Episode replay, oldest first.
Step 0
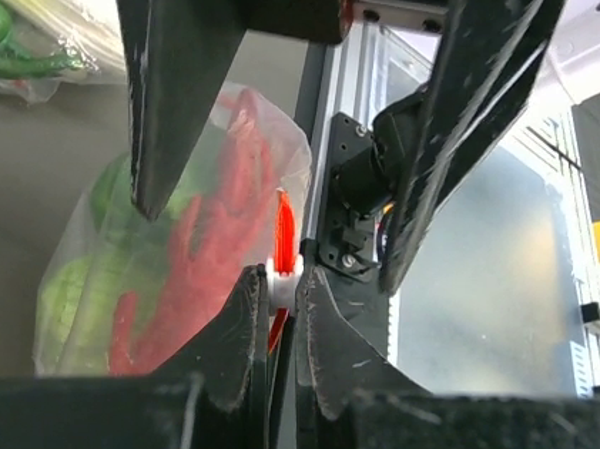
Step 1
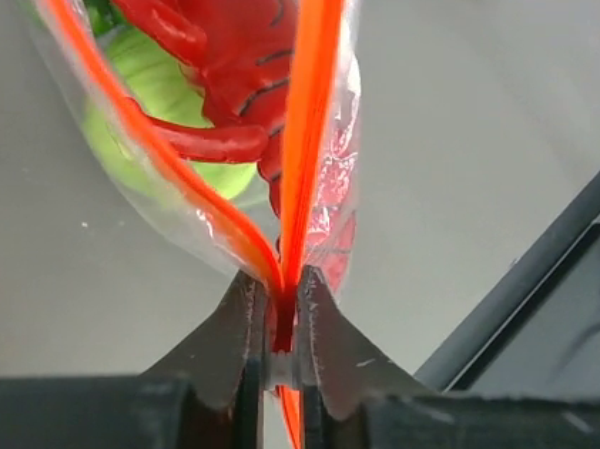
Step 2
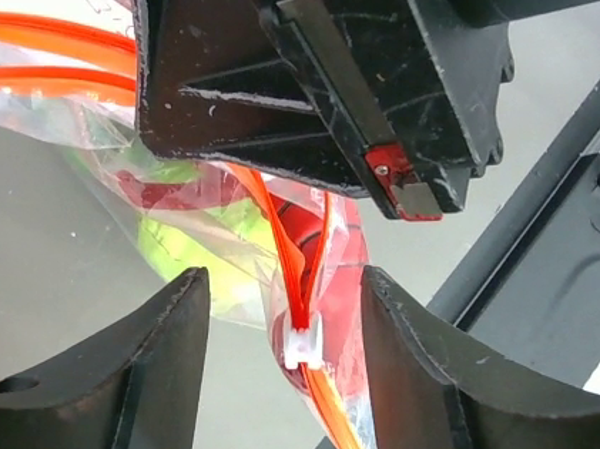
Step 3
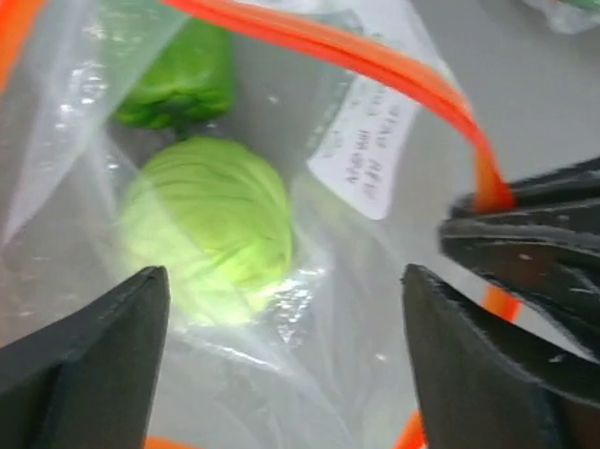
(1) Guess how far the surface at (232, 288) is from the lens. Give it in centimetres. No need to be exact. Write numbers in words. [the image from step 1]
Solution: Thirteen centimetres
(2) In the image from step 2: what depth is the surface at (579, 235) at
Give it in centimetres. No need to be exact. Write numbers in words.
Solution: Forty-seven centimetres
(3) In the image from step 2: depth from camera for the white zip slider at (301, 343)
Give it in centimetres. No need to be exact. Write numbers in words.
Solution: Sixteen centimetres
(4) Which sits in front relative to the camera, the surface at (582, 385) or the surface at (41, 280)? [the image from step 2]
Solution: The surface at (41, 280)
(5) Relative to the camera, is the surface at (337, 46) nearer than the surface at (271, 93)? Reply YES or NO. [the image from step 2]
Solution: YES
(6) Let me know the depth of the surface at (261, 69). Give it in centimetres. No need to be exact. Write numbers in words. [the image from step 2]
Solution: Eleven centimetres
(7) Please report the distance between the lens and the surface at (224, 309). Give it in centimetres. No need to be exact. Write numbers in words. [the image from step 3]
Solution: Twenty-nine centimetres
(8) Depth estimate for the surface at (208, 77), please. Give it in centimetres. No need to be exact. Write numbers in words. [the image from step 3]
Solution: Twenty-nine centimetres
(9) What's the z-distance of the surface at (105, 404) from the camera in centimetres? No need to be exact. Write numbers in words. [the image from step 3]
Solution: Ten centimetres
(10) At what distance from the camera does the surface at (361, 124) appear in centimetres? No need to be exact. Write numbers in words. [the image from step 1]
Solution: Thirty-nine centimetres
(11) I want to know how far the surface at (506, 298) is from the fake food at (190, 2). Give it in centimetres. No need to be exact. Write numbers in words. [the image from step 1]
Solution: Thirty-seven centimetres
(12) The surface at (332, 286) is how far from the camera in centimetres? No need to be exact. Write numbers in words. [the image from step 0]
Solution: Fifty-five centimetres
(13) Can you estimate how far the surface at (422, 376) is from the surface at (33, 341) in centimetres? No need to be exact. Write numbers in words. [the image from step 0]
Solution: Thirty-nine centimetres
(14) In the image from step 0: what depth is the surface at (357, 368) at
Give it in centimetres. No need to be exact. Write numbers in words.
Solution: Eight centimetres
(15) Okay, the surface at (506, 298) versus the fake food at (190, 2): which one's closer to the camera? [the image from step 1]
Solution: The fake food at (190, 2)
